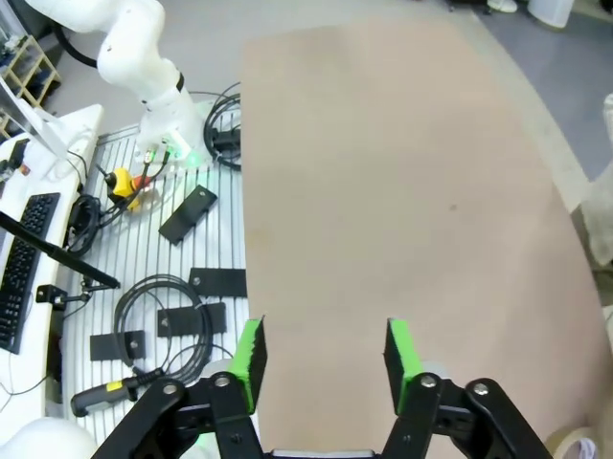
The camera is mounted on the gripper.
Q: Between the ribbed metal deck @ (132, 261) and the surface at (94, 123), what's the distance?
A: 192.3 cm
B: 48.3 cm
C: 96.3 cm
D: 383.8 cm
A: B
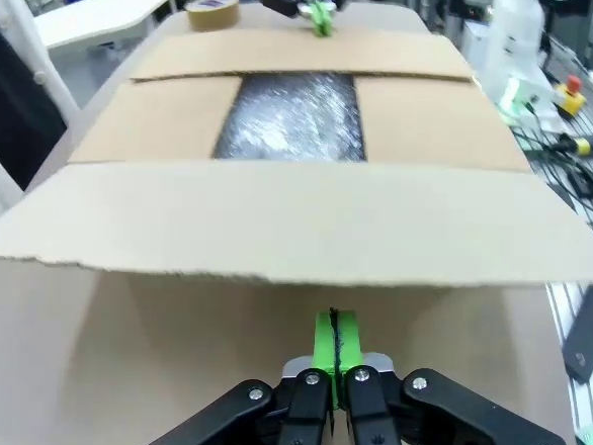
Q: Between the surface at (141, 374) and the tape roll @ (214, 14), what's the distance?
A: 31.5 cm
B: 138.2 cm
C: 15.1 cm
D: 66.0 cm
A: D
